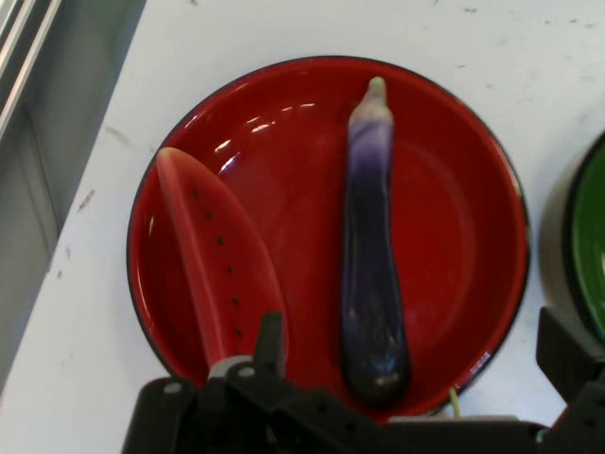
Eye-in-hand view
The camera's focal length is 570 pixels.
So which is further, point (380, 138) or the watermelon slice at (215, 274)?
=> point (380, 138)
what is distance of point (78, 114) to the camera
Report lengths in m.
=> 0.714
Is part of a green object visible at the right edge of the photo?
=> Yes, it is.
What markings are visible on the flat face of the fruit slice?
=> The slice has a row of small dark spots resembling seeds.
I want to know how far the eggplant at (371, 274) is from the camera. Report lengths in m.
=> 0.328
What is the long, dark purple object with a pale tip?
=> An eggplant.
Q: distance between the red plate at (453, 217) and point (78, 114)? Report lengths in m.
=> 0.526
